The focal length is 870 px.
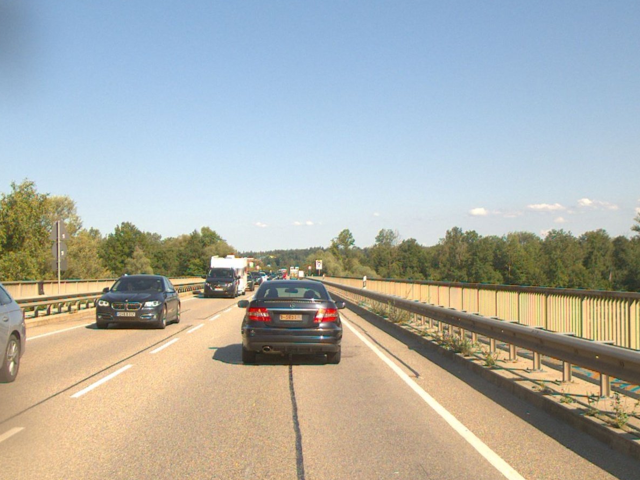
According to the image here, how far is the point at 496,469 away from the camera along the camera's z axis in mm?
6998

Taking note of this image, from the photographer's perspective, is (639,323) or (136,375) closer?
(639,323)

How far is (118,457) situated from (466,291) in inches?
646

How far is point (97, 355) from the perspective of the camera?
17.0 metres

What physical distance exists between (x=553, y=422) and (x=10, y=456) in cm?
546

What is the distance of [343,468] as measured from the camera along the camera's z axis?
6.96 metres

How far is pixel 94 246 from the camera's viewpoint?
45321 millimetres

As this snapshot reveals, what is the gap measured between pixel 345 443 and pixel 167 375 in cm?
611

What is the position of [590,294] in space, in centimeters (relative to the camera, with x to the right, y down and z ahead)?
(409, 79, 1319)

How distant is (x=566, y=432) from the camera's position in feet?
28.1

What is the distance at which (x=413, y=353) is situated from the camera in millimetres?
17464

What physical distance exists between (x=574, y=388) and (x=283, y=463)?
15.8ft

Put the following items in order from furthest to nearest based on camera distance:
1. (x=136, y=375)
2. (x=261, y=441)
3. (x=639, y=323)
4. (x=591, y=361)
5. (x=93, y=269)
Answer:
(x=93, y=269) > (x=136, y=375) > (x=639, y=323) > (x=591, y=361) > (x=261, y=441)

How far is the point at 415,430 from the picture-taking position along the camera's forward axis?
8.78 meters

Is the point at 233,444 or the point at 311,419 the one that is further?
the point at 311,419

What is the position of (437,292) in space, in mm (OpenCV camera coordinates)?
(3712, 1580, 27470)

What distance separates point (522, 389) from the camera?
35.4 feet

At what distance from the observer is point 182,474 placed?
22.2ft

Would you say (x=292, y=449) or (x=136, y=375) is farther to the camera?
(x=136, y=375)

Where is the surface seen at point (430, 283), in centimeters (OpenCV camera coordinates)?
(364, 137, 2855)

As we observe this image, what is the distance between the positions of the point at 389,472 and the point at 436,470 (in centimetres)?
37

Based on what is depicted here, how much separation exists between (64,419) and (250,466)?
320 cm

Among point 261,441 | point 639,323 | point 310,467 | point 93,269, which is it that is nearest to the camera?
point 310,467
